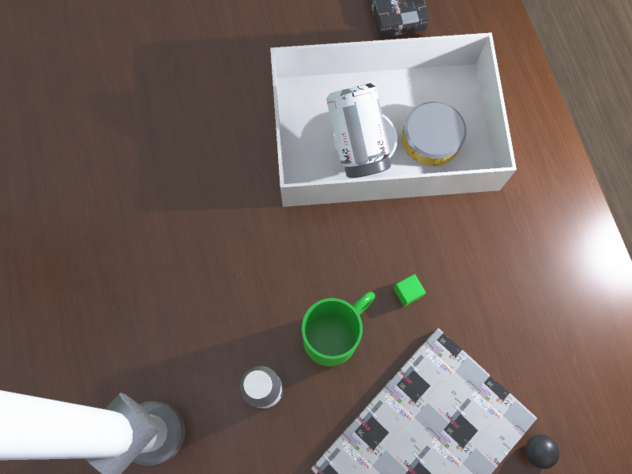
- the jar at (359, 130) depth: 79.5cm
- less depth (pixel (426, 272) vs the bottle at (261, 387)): the bottle at (261, 387)
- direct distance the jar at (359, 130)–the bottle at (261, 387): 33.0cm
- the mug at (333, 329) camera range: 82.9cm
